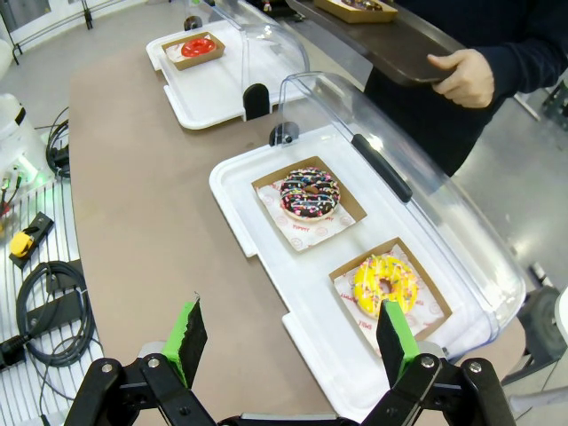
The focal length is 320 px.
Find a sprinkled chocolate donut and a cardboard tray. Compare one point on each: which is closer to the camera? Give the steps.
Sprinkled chocolate donut: at (308, 191), depth ≈ 49.3 cm
Cardboard tray: at (188, 62), depth ≈ 70.9 cm
Depths: 49.3 < 70.9
Closer: sprinkled chocolate donut
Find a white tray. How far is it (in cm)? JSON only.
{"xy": [348, 370], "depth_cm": 38.5}
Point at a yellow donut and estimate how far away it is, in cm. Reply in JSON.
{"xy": [385, 270], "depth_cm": 42.8}
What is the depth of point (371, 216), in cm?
51.2
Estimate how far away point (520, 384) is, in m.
1.134
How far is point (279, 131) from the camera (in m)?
0.527
